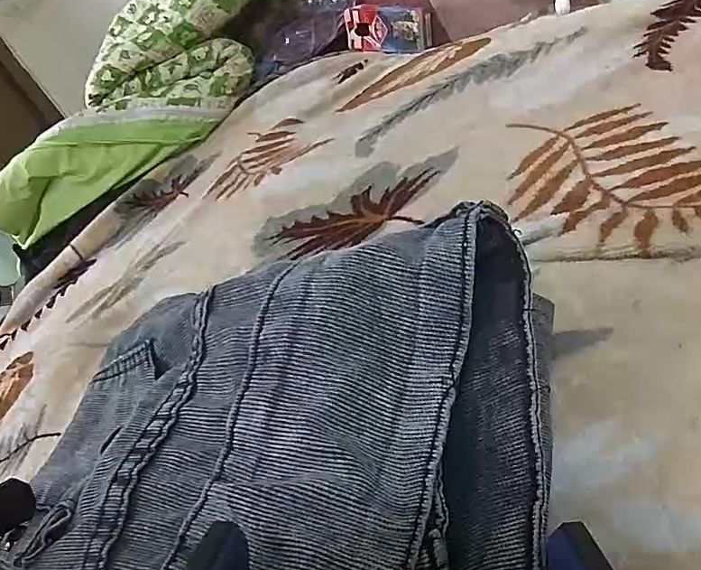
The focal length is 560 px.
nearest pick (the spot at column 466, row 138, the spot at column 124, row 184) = the spot at column 466, row 138
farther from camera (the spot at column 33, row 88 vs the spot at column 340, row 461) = the spot at column 33, row 88
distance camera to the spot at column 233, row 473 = 0.156 m
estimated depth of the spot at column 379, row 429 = 0.153 m
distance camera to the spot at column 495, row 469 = 0.132 m
